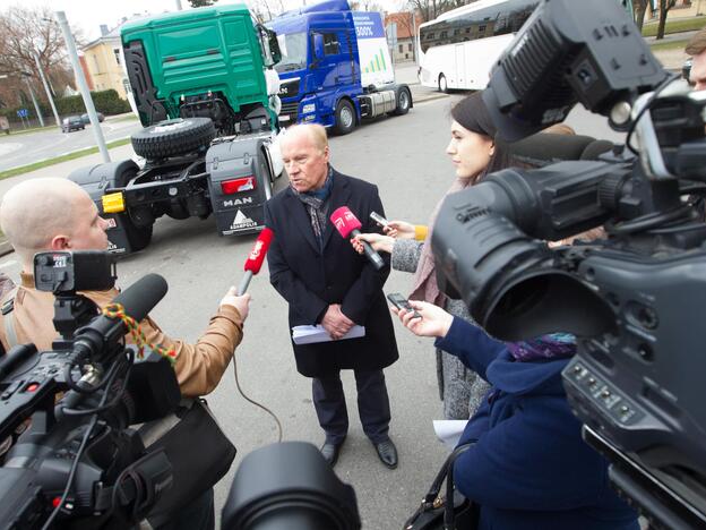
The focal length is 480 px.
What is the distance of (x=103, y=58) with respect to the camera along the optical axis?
59.8m

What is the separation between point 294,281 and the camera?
265 centimetres

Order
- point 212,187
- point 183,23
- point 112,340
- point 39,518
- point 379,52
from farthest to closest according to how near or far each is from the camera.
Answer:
1. point 379,52
2. point 183,23
3. point 212,187
4. point 112,340
5. point 39,518

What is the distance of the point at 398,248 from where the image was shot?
235 cm

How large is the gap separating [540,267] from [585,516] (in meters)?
1.06

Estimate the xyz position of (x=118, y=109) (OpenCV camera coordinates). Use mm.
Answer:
(-24404, -16159, 48796)

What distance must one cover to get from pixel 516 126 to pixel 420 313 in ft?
3.17

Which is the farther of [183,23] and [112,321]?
[183,23]

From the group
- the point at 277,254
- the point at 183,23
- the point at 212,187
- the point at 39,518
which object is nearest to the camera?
the point at 39,518

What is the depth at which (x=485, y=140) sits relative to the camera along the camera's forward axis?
2.02 m

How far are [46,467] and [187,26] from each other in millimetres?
8143

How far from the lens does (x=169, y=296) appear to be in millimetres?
5160

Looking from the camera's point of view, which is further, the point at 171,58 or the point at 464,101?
the point at 171,58

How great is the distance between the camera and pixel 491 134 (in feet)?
6.55

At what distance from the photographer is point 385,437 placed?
2.85m

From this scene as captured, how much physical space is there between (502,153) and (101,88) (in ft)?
234

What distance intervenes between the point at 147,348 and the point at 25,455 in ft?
1.61

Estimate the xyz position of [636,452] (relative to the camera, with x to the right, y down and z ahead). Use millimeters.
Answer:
(405, 268, 690)

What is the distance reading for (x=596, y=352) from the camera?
75 cm

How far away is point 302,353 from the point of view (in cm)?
273

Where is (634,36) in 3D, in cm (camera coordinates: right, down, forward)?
(43, -35, 74)

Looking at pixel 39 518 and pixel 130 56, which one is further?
pixel 130 56

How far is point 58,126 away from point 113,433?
52285mm
